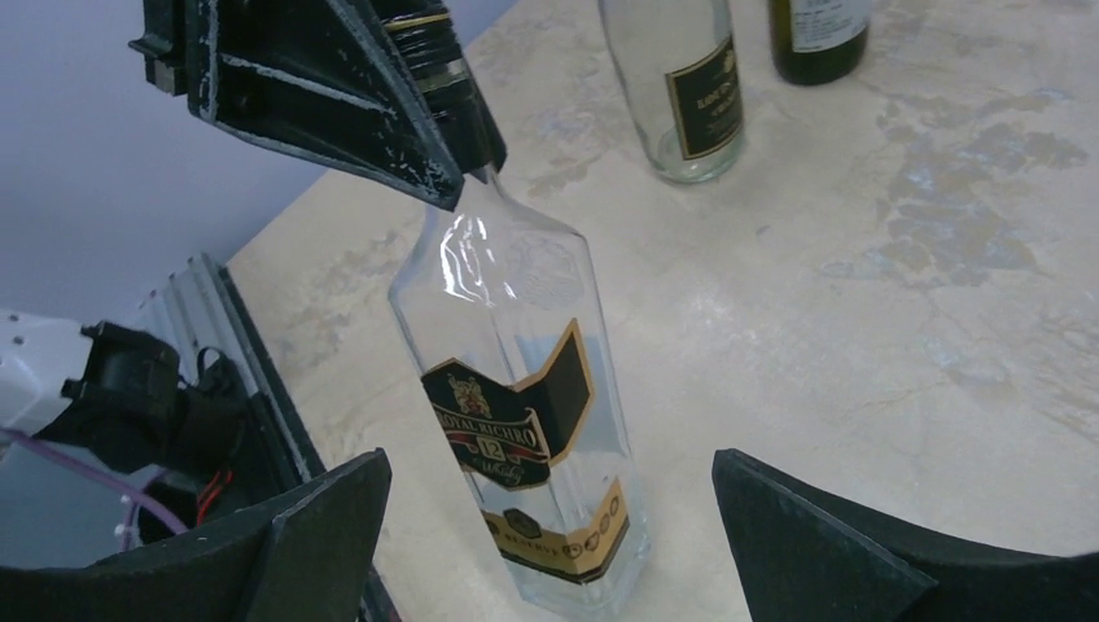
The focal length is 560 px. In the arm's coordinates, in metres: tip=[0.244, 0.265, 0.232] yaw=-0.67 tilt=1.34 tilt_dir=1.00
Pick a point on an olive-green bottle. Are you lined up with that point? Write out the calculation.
Olive-green bottle: pixel (818, 26)
Going straight down, the gripper lands at: (697, 578)
Error right in the image ≈ 0.153 m
Error up in the image ≈ 0.352 m
Image right, in the arm's axes = (cos(yaw), sin(yaw)) = (cos(-0.67), sin(-0.67)) = (0.784, -0.621)
Image up, in the arm's axes = (-sin(yaw), cos(yaw)) = (0.621, 0.784)
Move = error right × image right + error up × image up = 0.153 × (0.784, -0.621) + 0.352 × (0.621, 0.784) = (0.339, 0.181) m
New position = tip + move = (0.244, 0.265) + (0.339, 0.181) = (0.583, 0.446) m
Distance to move = √(0.339² + 0.181²) = 0.384 m
Lined up (within 0.02 m)? 0.384 ≥ 0.02, so no
